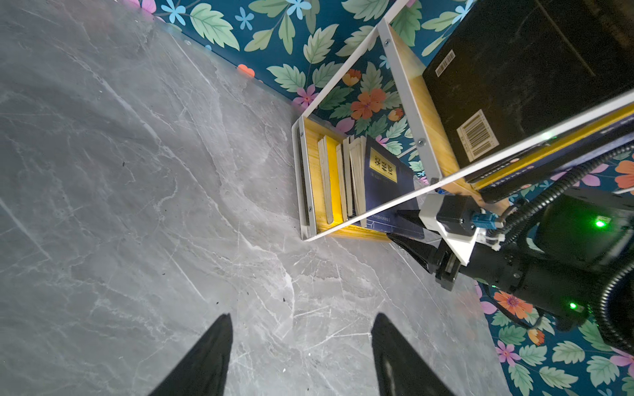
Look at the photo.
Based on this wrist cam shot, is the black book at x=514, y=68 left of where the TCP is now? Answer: no
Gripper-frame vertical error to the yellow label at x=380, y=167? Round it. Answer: down: 3 cm
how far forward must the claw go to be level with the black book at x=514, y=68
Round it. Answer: 15 cm
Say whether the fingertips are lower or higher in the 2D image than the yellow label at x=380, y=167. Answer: lower
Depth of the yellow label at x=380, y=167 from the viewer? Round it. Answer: 35 cm
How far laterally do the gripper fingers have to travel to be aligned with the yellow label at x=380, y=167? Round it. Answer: right: 13 cm
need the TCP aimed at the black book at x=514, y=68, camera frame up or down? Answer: up
